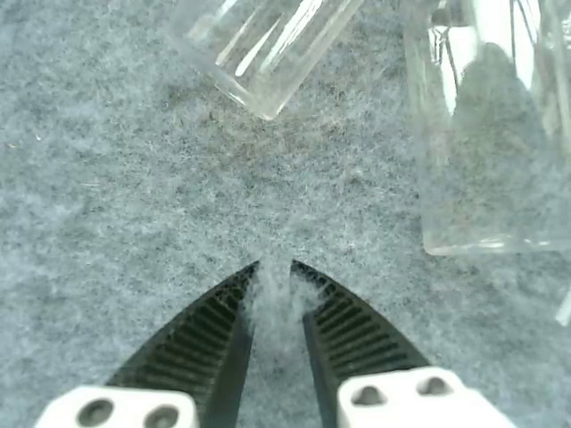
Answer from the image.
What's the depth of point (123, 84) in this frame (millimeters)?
145
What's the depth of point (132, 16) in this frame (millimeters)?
148
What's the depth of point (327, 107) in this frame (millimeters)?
142
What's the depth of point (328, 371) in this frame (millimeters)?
88
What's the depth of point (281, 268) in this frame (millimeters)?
137
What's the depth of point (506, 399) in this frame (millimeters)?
130
